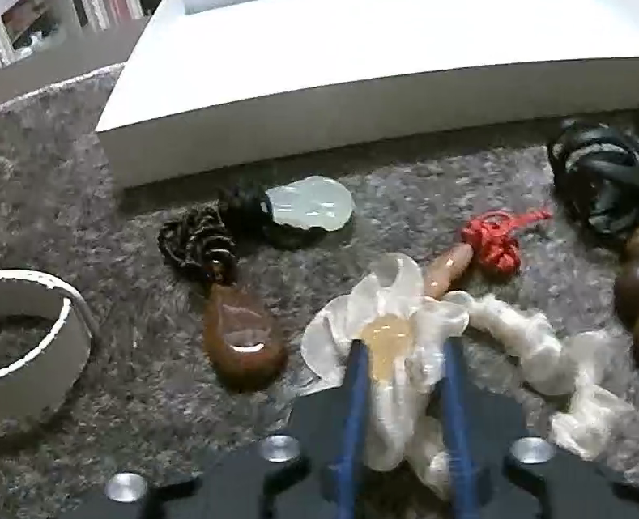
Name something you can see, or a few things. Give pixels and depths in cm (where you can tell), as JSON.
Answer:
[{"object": "red knot charm", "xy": [494, 244], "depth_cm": 16.0}, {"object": "brown teardrop pendant", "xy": [247, 337], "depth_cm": 15.5}, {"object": "black coiled cord", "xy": [607, 171]}, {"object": "pale jade pendant", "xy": [316, 203], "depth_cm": 19.2}, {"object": "white watch", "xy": [0, 349], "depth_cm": 17.4}, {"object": "shallow white tray", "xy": [405, 98], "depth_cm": 20.4}]

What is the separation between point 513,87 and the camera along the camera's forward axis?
204 mm

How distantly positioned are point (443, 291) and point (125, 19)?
5.671 feet

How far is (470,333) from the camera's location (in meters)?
0.150

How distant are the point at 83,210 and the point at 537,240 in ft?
0.665

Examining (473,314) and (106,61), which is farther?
(106,61)

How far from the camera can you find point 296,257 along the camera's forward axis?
183 mm

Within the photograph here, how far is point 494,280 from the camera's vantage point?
16.2 cm

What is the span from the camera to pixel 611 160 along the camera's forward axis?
0.154m

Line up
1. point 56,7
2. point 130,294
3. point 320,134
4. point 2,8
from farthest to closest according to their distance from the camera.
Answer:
point 56,7 > point 2,8 > point 320,134 > point 130,294

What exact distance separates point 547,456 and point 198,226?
144mm

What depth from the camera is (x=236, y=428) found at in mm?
142

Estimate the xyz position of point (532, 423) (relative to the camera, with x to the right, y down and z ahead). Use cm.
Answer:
(5.8, 4.7, 12.6)

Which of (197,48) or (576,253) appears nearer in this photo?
(576,253)

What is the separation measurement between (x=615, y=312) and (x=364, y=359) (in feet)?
0.308

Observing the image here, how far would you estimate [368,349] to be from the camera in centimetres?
11.5

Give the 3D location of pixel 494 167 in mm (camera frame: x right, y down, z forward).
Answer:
(74, -39, 201)

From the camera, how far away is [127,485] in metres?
0.072
